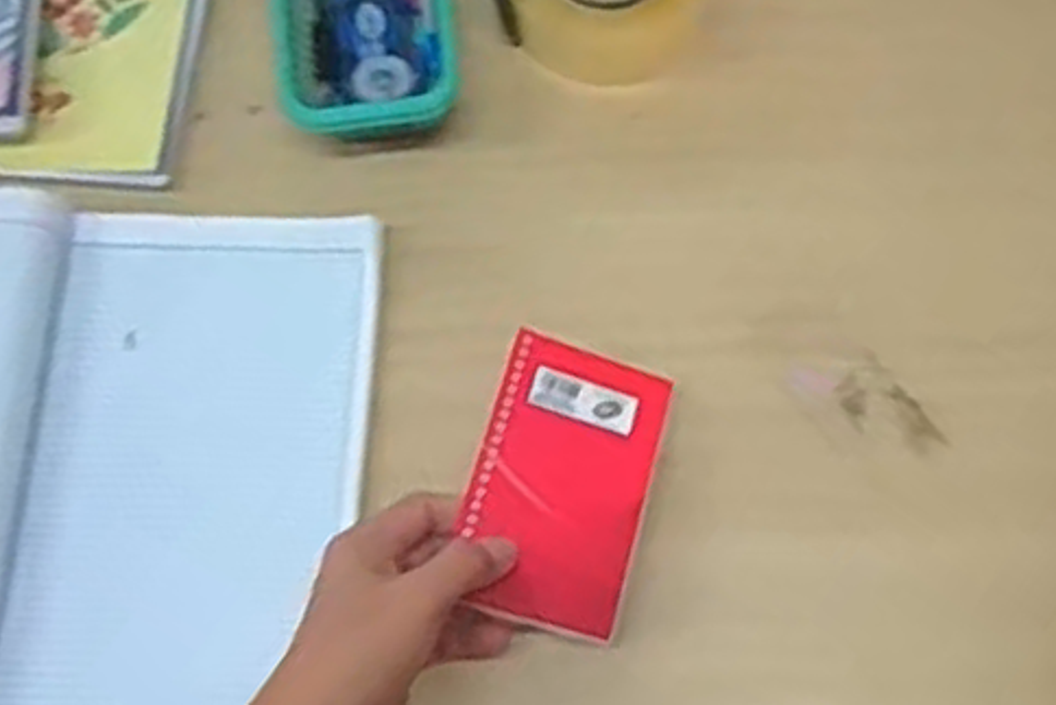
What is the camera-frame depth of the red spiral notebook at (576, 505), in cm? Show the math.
Edge pixels: (592, 352), (522, 626)
Real size across the view ≈ 13.1 cm
Size in the image = sqrt((592 - 522)^2 + (626 - 352)^2) = 283 px
Focal length ≈ 1270 px
Distance = focal length * real size / size in the image = 1270 * 13.1 / 283 = 58.8 cm
